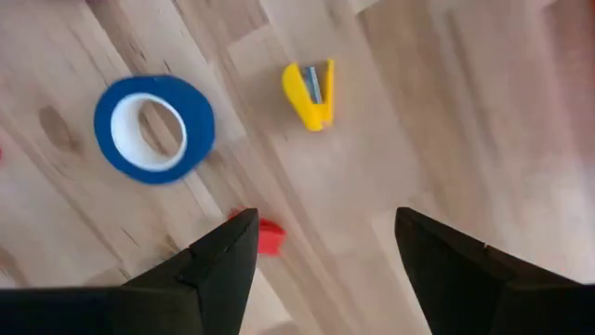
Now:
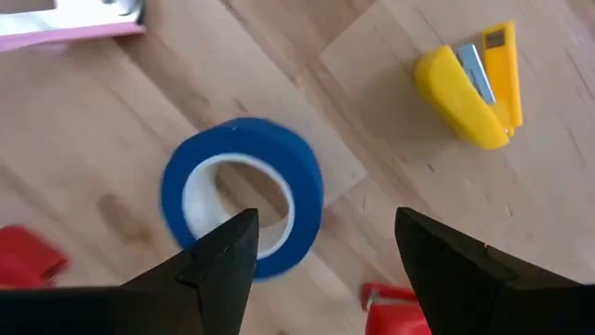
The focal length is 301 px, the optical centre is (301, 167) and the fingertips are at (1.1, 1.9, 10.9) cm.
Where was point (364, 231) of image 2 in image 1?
[237, 172]
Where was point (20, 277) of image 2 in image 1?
out of view
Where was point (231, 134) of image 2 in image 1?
[155, 83]
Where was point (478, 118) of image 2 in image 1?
[306, 111]
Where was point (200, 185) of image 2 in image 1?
[127, 113]
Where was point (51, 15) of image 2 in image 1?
out of view
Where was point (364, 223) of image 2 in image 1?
[238, 167]
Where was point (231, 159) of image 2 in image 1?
[153, 99]
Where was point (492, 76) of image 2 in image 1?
[325, 88]
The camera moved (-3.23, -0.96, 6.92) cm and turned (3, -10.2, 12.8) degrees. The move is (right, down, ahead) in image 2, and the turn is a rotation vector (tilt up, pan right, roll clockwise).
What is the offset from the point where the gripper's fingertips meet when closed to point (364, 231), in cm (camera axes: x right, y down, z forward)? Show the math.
Same point in image 1: (237, 172)
Lens distortion: small
With the camera's turn undone = (237, 172) rotated by (-3, 10.2, -12.8) degrees = (295, 195)
Disparity in x = 295 - 364 = -69 px
Pixels from centre = 295 - 301 = -6 px
Depth = (focal length · move right - pixels from centre · move ahead) / disparity = (301 · (-3.23) - (-6) · 6.92) / (-69) = (-972.23 - (-41.52)) / (-69) = -930.71 / (-69) = 13.5 cm
Right of the camera = (x - centre x) · depth / focal length = (364 - 301) · 13.5 / 301 = 2.8 cm
Down from the camera = (y - centre y) · depth / focal length = (231 - 167) · 13.5 / 301 = 2.9 cm
Offset = (right, down, depth) - fingertips = (2.8, 2.9, 13.5) - (1.1, 1.9, 10.9) = (1.7, 1.0, 2.6) cm
Between the fingers? no
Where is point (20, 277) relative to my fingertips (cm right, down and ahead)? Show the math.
Same point in image 1: out of view, so can't triangulate
Estimated depth ≈ 15.1 cm
Right of the camera ≈ -14.3 cm
Down from the camera ≈ 5.6 cm
Offset = (right, down, depth) - fingertips = (-14.3, 5.6, 15.1) - (1.1, 1.9, 10.9) = (-15.4, 3.7, 4.2) cm
Between the fingers? no
